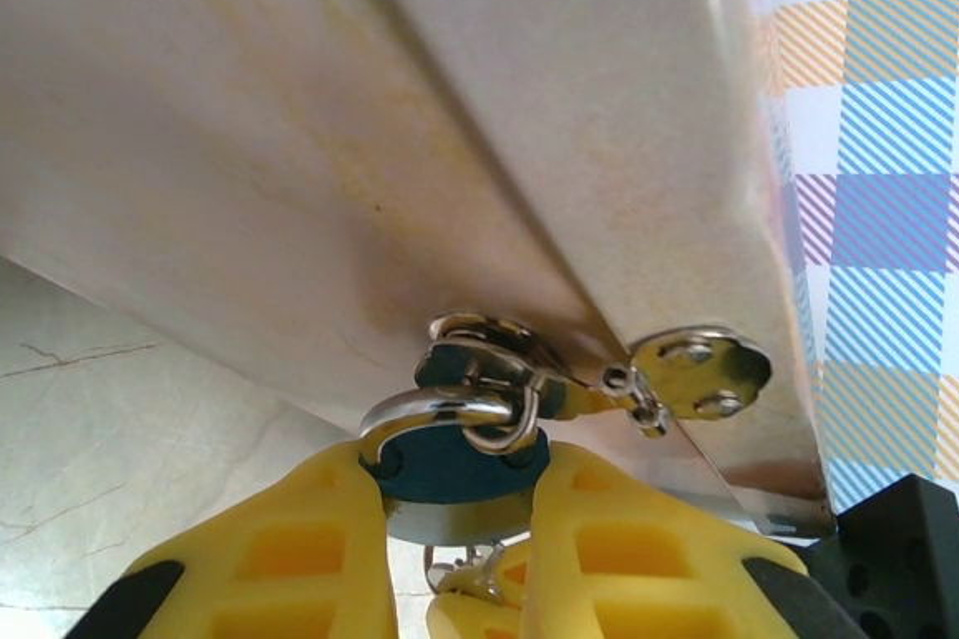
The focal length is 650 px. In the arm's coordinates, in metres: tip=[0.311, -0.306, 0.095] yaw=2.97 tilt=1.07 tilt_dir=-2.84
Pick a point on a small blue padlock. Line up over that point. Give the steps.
Small blue padlock: at (457, 468)
Where the gripper would land: (149, 411)
Offset right in the image ≈ -0.009 m (measured in the arm's xy plane; from this camera angle, the point appears right of the landing spot)
Offset up in the image ≈ 0.008 m (measured in the arm's xy plane; from this camera angle, the point appears below the landing spot)
Image right, in the arm's axes = (cos(yaw), sin(yaw)) = (cos(2.97), sin(2.97)) = (-0.985, 0.171)
Image up, in the arm's axes = (-sin(yaw), cos(yaw)) = (-0.171, -0.985)
Move = offset right · image right + offset up · image up = -0.009 · (-0.985, 0.171) + 0.008 · (-0.171, -0.985) = (0.007, -0.009) m
New position = tip + move = (0.311, -0.306) + (0.007, -0.009) = (0.318, -0.315) m
Length of the move = √(0.007² + (-0.009)²) = 0.011 m
Lined up already (within 0.02 m)? 0.011 < 0.02, so yes
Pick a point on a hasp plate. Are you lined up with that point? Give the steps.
Hasp plate: at (700, 372)
Where the gripper would land: (149, 411)
Offset right in the image ≈ -0.007 m (measured in the arm's xy plane; from this camera angle, the point appears right of the landing spot)
Offset up in the image ≈ 0.022 m
Image right, in the arm's axes = (cos(yaw), sin(yaw)) = (cos(2.97), sin(2.97)) = (-0.985, 0.171)
Image up, in the arm's axes = (-sin(yaw), cos(yaw)) = (-0.171, -0.985)
Move = offset right · image right + offset up · image up = -0.007 · (-0.985, 0.171) + 0.022 · (-0.171, -0.985) = (0.003, -0.023) m
New position = tip + move = (0.311, -0.306) + (0.003, -0.023) = (0.314, -0.329) m
Length of the move = √(0.003² + (-0.023)²) = 0.023 m
Lined up (within 0.02 m)? 0.023 ≥ 0.02, so no
